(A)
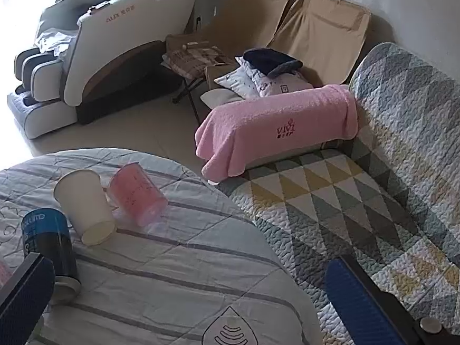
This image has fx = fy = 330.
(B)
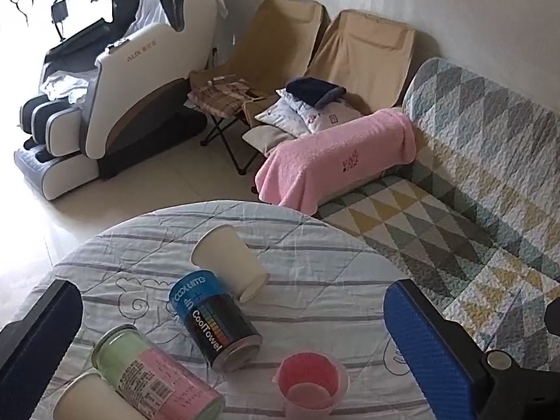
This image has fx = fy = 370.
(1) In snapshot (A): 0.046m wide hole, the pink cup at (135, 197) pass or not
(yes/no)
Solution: No.
